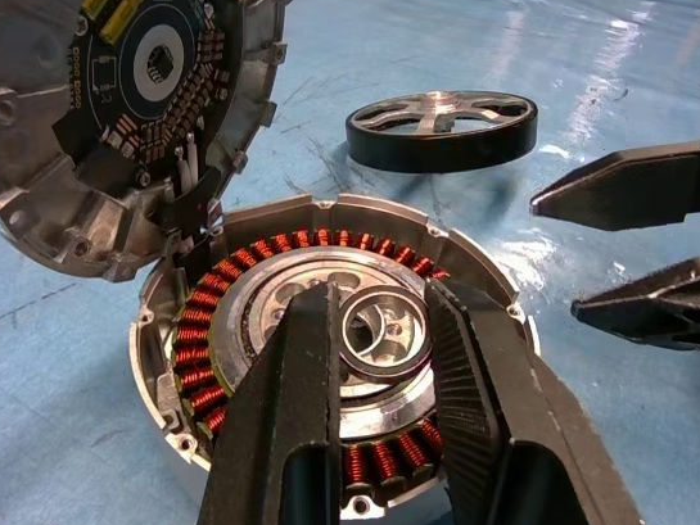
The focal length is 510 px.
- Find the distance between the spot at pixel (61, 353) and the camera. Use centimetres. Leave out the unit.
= 14.1
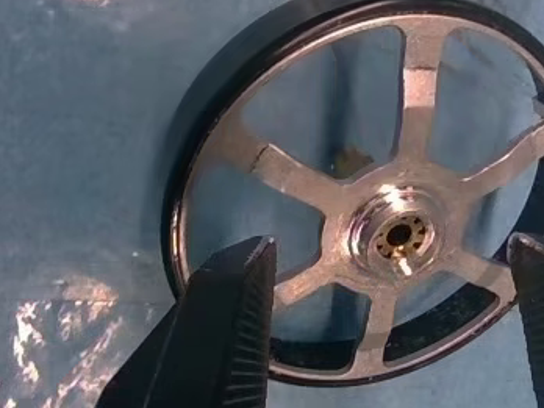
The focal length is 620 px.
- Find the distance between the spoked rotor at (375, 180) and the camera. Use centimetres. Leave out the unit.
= 11.7
